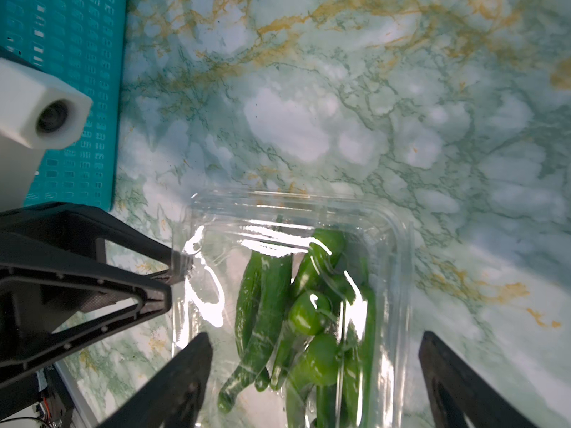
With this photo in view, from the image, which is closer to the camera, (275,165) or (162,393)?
(162,393)

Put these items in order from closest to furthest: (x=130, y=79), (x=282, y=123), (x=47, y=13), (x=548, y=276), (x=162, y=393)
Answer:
(x=162, y=393) < (x=548, y=276) < (x=282, y=123) < (x=47, y=13) < (x=130, y=79)

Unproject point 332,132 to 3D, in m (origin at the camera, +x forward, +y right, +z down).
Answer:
(0.161, 0.033, -0.052)

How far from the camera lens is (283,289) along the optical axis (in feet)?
0.471

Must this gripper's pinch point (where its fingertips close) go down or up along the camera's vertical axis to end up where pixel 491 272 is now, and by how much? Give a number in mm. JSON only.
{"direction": "up", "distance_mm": 20}

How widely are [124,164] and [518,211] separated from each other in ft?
1.185

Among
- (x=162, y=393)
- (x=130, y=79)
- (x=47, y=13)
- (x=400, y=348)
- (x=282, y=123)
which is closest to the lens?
(x=162, y=393)

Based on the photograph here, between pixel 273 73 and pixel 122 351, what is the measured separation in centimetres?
35.3

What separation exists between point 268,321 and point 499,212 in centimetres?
13.8

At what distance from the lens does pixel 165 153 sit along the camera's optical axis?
25.4cm

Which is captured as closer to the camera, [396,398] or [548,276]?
[548,276]

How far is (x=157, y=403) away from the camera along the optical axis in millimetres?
68

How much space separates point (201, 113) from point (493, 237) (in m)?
0.235

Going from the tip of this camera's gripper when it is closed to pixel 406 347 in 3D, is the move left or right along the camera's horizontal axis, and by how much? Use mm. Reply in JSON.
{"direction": "right", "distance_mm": 65}

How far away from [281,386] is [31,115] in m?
0.175

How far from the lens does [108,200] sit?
1.034ft

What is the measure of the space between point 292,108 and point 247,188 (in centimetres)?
6.8

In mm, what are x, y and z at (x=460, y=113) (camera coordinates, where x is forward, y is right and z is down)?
(123, 97, -52)

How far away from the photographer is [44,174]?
263 mm

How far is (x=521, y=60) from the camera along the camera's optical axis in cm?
10.8

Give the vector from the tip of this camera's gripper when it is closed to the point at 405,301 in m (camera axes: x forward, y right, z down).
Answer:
(0.046, 0.064, 0.001)

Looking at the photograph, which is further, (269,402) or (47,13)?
(47,13)

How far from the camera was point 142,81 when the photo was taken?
0.274m

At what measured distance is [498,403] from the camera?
0.058 meters

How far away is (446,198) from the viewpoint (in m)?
0.128

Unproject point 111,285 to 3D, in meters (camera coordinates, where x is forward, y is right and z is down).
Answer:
(0.136, -0.091, 0.035)

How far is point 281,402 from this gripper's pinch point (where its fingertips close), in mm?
128
